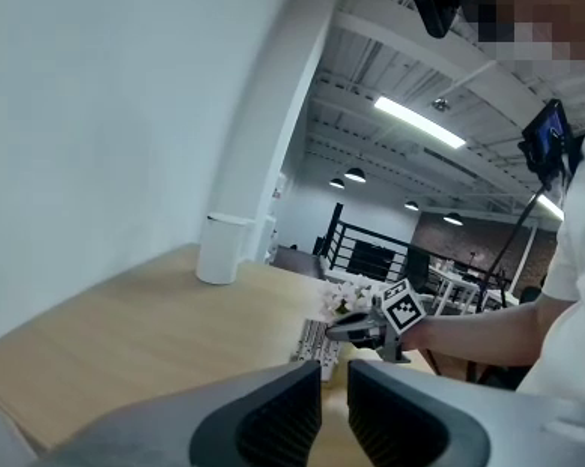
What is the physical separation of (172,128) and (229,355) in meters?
0.726

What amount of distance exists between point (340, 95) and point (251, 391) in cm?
401.2

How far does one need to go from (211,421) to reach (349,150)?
15.598 feet

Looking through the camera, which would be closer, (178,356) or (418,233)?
(178,356)

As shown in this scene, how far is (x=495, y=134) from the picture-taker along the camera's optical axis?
2.261 m

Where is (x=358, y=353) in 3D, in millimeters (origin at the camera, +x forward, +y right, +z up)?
(564, 177, -334)

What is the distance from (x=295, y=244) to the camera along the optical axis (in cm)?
485.2

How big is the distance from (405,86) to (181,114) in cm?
288.1

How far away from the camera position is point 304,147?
454.1cm

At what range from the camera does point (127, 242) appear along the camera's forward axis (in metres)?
0.656

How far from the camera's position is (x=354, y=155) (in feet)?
14.388

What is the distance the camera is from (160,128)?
0.656 metres

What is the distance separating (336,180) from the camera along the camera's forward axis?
14.268 ft

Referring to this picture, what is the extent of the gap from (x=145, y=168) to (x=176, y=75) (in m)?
0.309

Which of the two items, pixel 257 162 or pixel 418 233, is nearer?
pixel 257 162

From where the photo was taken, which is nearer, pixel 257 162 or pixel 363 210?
pixel 257 162

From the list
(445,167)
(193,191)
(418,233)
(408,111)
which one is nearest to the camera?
(193,191)

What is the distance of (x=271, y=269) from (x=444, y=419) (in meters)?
1.071

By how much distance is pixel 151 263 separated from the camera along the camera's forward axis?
30.57 inches

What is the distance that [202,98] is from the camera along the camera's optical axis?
0.822 metres

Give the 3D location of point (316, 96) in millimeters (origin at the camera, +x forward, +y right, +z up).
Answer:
(3520, 355, 2314)

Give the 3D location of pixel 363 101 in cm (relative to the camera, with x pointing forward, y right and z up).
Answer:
(323.3, 107.1, 212.6)

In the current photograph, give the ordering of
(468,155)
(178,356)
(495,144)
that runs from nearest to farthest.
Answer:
(178,356) < (495,144) < (468,155)
